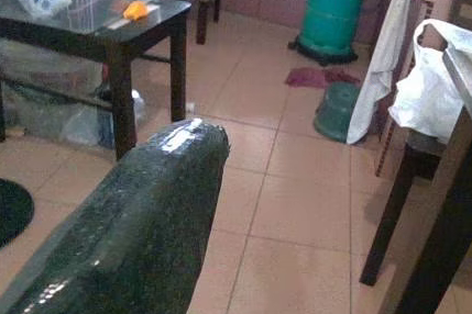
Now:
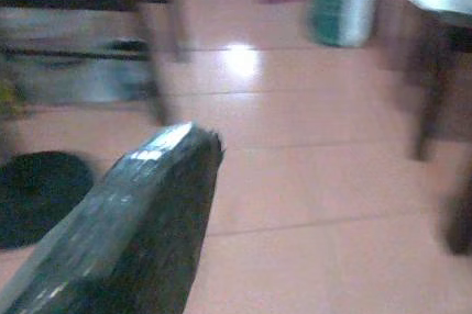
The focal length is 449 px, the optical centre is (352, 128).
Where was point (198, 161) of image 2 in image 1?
on the gripper
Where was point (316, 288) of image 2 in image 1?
out of view
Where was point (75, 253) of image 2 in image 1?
on the gripper
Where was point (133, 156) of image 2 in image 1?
on the gripper
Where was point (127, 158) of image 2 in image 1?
on the gripper
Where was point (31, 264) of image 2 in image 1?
on the gripper
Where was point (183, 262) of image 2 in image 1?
on the gripper
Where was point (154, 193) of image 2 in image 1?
on the gripper
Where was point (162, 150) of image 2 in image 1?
on the gripper
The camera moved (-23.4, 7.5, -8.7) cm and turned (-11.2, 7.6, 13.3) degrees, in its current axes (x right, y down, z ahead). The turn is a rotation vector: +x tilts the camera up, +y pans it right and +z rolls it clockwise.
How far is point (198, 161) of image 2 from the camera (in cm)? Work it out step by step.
In image 1: it moves with the camera, so can't triangulate
Depth ≈ 8.8 cm
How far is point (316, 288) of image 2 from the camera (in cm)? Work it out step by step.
In image 1: out of view, so can't triangulate
Depth ≈ 91.9 cm
